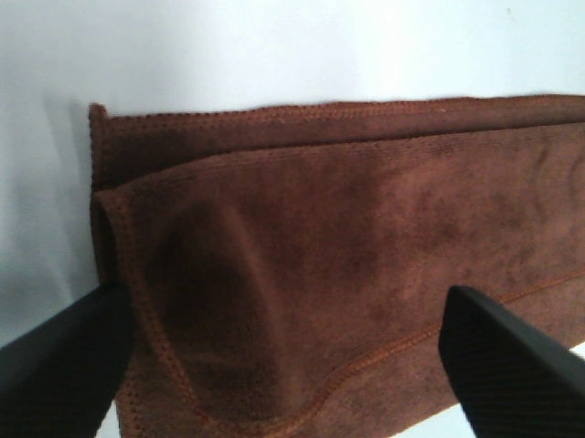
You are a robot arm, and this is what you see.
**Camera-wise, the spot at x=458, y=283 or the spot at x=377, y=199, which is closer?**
spot at x=377, y=199

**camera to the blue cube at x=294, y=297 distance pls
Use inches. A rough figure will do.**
Not found.

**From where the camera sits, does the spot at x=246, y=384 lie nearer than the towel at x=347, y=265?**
Yes.

